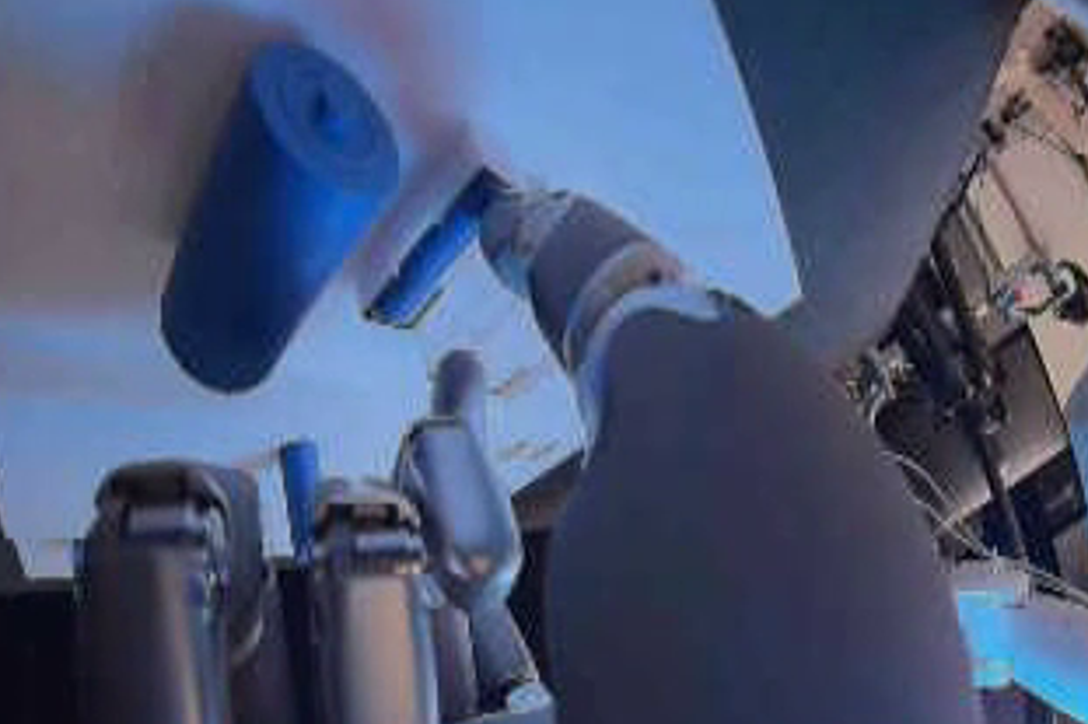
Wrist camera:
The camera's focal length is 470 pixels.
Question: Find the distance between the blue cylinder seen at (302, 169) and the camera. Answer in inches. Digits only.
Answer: 2.6

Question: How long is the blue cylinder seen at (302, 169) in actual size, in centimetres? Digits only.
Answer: 6.4

